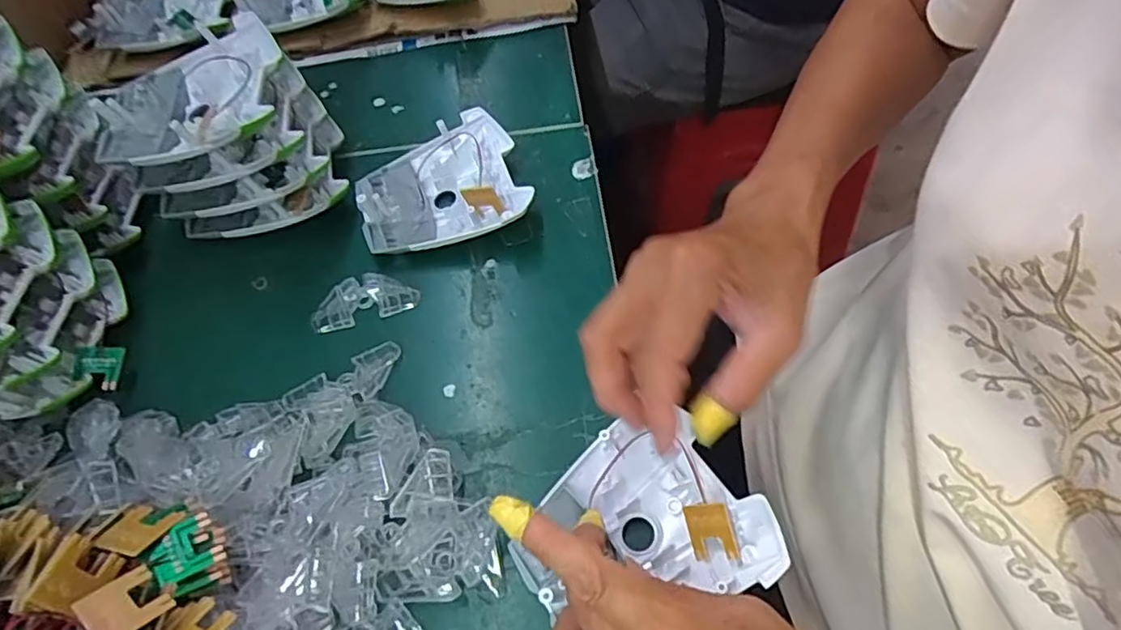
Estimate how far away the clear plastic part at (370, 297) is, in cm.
39.5
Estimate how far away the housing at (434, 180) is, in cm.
42.3
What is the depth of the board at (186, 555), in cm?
27.2
